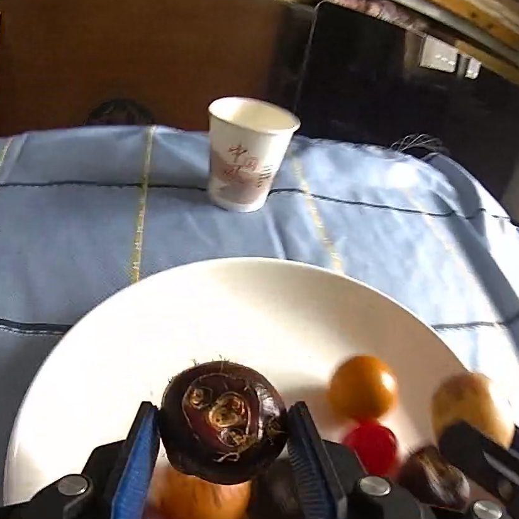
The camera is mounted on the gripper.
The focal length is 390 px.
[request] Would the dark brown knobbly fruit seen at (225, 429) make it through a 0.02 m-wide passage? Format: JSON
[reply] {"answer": false}
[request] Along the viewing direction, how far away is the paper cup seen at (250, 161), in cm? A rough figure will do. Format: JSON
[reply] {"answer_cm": 29}
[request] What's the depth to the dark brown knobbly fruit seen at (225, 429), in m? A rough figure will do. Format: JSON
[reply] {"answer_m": 0.11}
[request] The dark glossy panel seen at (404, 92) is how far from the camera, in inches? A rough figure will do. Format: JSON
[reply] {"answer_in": 37}
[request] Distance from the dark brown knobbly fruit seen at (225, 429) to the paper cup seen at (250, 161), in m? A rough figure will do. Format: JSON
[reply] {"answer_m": 0.24}
